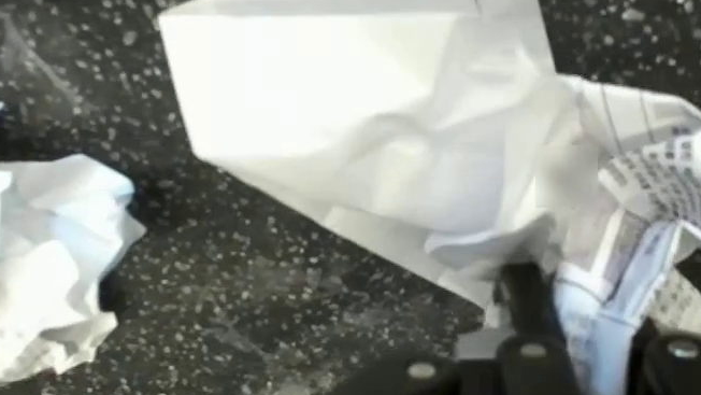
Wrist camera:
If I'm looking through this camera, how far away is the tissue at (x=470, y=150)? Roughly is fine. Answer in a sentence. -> The depth of the tissue at (x=470, y=150) is 15 cm.
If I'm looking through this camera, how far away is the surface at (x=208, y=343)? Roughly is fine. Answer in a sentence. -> The depth of the surface at (x=208, y=343) is 22 cm.
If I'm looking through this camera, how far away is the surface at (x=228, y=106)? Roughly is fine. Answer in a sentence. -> The depth of the surface at (x=228, y=106) is 17 cm.
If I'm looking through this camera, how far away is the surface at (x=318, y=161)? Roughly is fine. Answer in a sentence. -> The depth of the surface at (x=318, y=161) is 16 cm.
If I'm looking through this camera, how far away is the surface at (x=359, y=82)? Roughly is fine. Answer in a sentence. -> The depth of the surface at (x=359, y=82) is 15 cm.
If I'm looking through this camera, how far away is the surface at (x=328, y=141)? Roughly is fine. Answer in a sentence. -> The depth of the surface at (x=328, y=141) is 16 cm.
